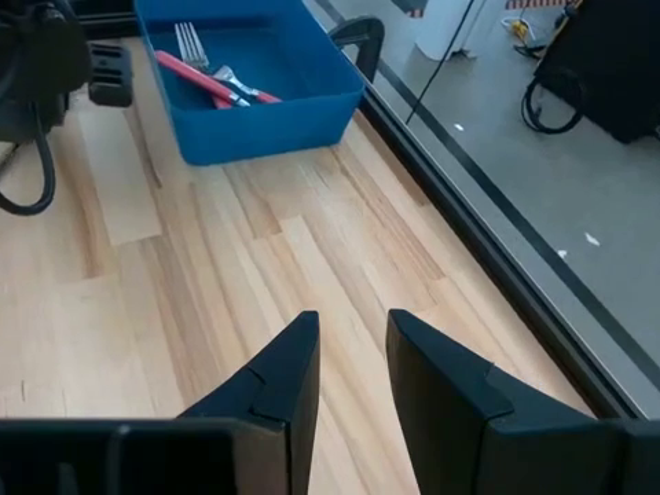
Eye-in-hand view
[request] Could you figure out which of point (x=519, y=220) and point (x=95, y=388) is farther away?
[reply] point (x=519, y=220)
[request] Is it the case that point (x=415, y=310) is closer to the camera than point (x=497, y=69)? Yes or no?
[reply] yes
[request] I want to know how far point (x=245, y=124) is from the camera. A rough figure will do.
[reply] 400 millimetres
[request] Estimate the distance that separates point (x=384, y=440) and point (x=245, y=124). A rough figure will do.
[reply] 285 millimetres
[request] How far does the camera sit from point (x=642, y=157)? A rough figure will do.
[reply] 2066 millimetres
[request] Tell me if point (x=384, y=440) is beyond 140 millimetres from the camera. Yes or no?
[reply] yes
[request] What is the distance between point (x=519, y=220) and point (x=415, y=310), measured point to point? A rough figure will do.
[reply] 1443 millimetres
